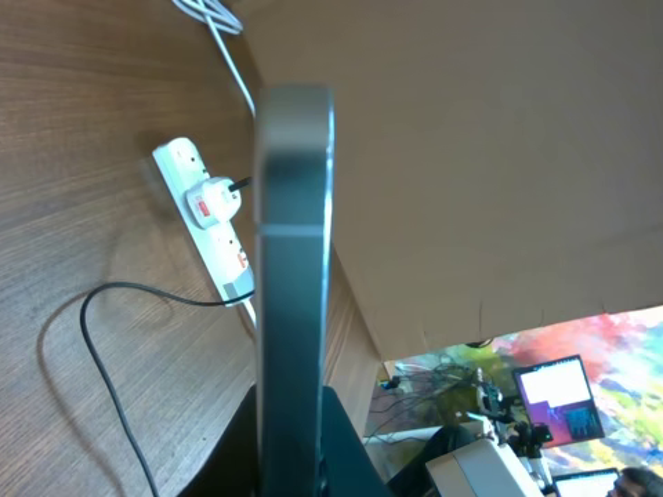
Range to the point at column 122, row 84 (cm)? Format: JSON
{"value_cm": 47.3}
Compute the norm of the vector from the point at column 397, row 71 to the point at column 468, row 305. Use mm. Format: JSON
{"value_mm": 465}
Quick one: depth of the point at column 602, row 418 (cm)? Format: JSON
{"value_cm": 234.9}
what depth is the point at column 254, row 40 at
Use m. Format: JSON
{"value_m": 0.815}
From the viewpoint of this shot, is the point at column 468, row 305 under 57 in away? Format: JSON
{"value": true}
